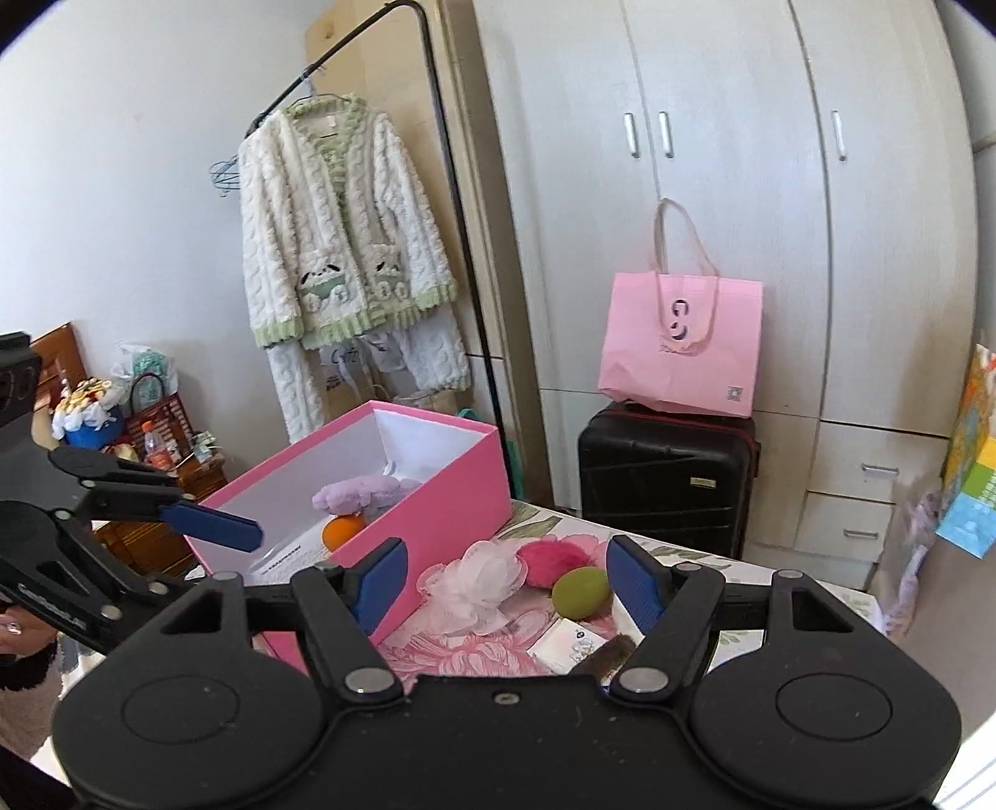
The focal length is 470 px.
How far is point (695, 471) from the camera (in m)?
0.81
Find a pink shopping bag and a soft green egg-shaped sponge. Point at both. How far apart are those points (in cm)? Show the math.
Pink shopping bag: pixel (683, 338), depth: about 82.0 cm
Soft green egg-shaped sponge: pixel (582, 592), depth: about 34.8 cm
Difference in the image plane: about 41.9 cm
Depth difference = 82.0 - 34.8 = 47.2 cm
Distance = sqrt(difference in the image plane^2 + depth difference^2) = sqrt(41.9^2 + 47.2^2) = 63.1 cm
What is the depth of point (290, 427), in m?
1.14
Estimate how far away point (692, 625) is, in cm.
7.1
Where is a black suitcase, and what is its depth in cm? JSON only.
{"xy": [662, 476], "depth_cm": 85.4}
